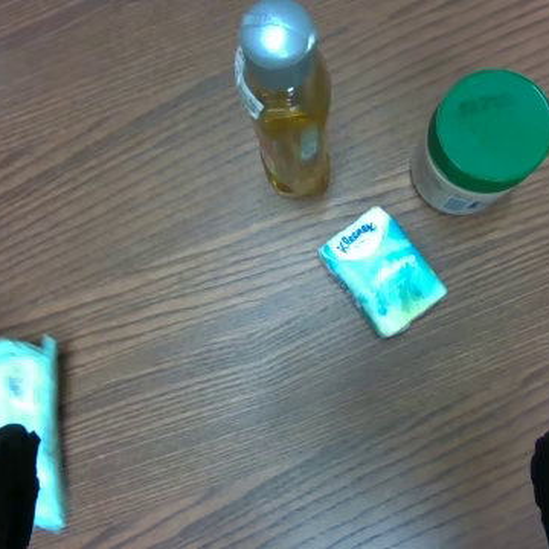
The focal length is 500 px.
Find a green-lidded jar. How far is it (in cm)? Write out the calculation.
Position in the image: (490, 136)
Edge pixels: (440, 103), (520, 182)
Size in pixels = √((520 - 440)² + (182 - 103)²) = 112 px
Physical size ≈ 6.2 cm
Distance from the camera = focal length × physical size / size in pixels = 500 × 6.2 / 112 = 27.7 cm
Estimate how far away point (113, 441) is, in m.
0.345
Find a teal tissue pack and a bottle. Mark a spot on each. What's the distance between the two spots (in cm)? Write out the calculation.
Teal tissue pack: pixel (374, 261), depth ≈ 32.1 cm
Bottle: pixel (279, 66), depth ≈ 20.3 cm
Offset in the image plane ≈ 9.6 cm
Depth offset = 32.1 - 20.3 = 11.8 cm
Total distance = √(offset in the image plane² + depth offset²) = √(9.6² + 11.8²) = 15.2 cm
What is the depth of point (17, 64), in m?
0.380
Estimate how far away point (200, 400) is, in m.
0.345
